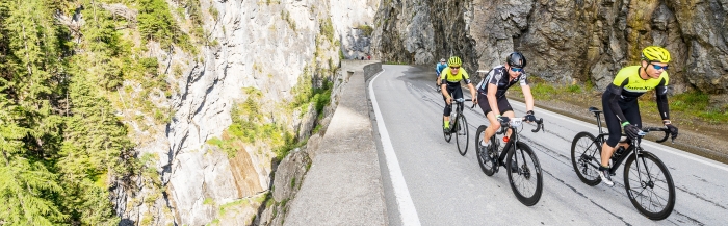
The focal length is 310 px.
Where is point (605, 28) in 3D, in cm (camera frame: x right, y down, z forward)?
(1137, -396, 1453)

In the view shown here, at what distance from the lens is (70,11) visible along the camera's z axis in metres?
38.1

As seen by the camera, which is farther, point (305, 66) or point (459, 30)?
point (305, 66)

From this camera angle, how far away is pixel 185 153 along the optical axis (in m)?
45.1

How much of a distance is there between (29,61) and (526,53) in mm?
45548

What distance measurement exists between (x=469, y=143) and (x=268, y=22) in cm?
6468

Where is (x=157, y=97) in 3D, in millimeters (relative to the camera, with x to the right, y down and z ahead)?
(-27639, -2089, 41375)

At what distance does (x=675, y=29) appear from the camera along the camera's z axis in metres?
11.7

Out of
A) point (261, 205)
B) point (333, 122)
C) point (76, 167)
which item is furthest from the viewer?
point (261, 205)

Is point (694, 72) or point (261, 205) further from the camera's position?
point (261, 205)

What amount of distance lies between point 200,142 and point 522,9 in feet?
156

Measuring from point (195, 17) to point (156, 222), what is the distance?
105ft

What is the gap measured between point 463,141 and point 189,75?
50.5m

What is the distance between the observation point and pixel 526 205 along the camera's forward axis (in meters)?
3.46

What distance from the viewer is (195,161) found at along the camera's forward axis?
45.5m

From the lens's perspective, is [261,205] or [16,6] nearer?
[16,6]

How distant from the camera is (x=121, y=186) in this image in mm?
32750

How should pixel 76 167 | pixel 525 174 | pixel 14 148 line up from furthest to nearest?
pixel 76 167
pixel 14 148
pixel 525 174

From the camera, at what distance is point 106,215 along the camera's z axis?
93.0ft

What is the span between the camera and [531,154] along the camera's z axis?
3.36 metres

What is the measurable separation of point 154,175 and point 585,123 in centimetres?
4311

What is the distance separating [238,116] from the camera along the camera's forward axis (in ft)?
184

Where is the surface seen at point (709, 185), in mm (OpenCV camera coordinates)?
(4721, 994, 4219)
